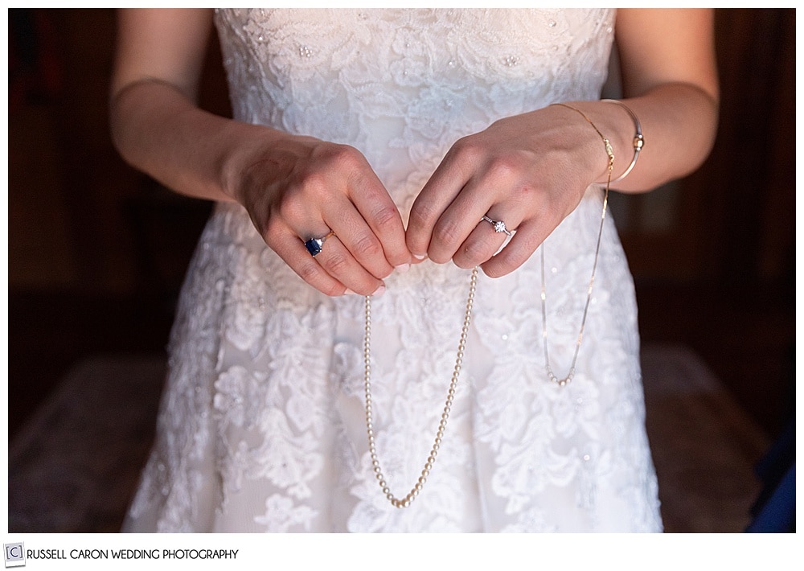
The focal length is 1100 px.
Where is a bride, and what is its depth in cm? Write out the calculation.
Pixel: (410, 264)
Edge pixels: (275, 530), (535, 14)
Size in the image = √((535 − 275)² + (530 − 14)²) = 578 px
Real size ≈ 42.0 cm
Depth = focal length × real size ÷ size in the image = 1100 × 42.0 ÷ 578 = 79.9 cm
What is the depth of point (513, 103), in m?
0.794
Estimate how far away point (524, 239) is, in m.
0.673
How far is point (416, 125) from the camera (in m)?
0.788
